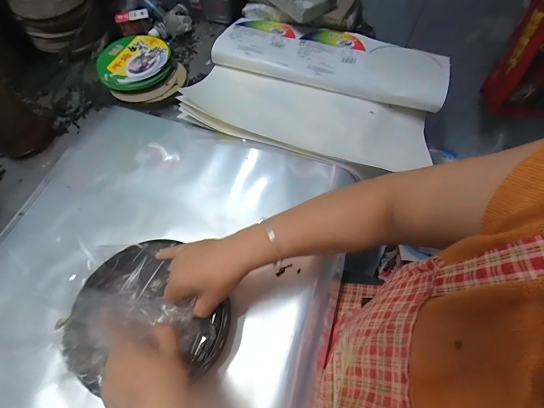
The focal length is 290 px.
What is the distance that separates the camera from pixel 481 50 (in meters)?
0.731

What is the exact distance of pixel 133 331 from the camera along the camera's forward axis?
0.318 m

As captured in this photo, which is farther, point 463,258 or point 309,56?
point 309,56

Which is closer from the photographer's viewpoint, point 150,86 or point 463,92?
point 150,86

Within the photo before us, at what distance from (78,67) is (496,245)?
0.838m

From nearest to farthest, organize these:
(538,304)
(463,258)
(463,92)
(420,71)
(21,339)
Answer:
(538,304)
(463,258)
(21,339)
(420,71)
(463,92)

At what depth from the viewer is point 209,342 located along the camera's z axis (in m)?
0.350

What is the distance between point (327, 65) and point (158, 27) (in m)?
0.409

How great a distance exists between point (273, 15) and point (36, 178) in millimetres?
607

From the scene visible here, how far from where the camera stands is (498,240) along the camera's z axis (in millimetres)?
200

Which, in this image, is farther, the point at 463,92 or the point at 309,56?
the point at 463,92

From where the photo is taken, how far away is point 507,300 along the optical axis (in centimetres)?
17.5

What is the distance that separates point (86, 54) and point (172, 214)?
43.6 cm

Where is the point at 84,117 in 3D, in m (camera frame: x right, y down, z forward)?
(-0.383, -0.178, 0.601)

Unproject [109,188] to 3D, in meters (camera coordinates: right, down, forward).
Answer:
(-0.323, -0.031, 0.582)

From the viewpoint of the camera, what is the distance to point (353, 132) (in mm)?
577

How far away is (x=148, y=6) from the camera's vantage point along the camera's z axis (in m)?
0.710

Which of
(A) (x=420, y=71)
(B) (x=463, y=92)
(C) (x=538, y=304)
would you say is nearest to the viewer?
(C) (x=538, y=304)

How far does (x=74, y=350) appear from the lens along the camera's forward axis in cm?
33.3

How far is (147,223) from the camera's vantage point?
23.62 inches

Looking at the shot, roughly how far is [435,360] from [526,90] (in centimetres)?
76.9

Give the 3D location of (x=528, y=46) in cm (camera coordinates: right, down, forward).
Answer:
(53.7, -33.1, 61.7)

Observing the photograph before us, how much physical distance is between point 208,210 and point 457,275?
0.478 metres
